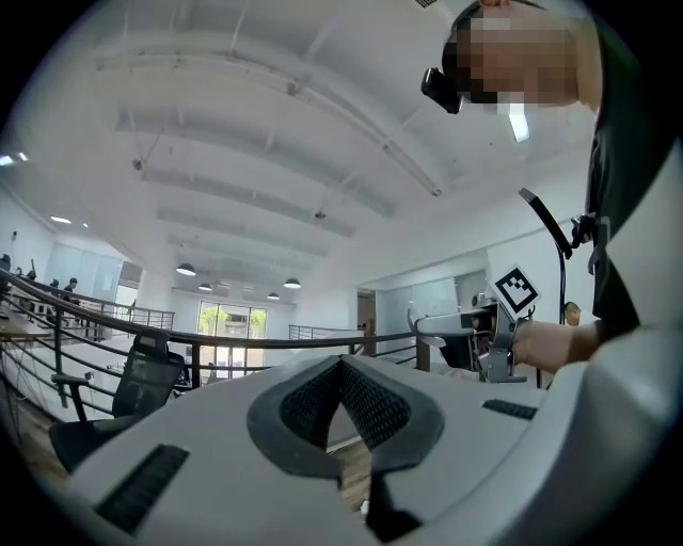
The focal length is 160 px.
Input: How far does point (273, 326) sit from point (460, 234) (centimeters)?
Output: 797.0 centimeters
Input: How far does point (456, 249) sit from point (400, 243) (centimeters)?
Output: 125.4 centimeters
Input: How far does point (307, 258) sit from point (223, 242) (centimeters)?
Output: 316.6 centimeters
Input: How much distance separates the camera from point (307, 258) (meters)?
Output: 6.297 meters
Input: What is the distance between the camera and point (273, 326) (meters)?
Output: 7.312 meters
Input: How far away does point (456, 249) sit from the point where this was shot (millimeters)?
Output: 2527 millimeters
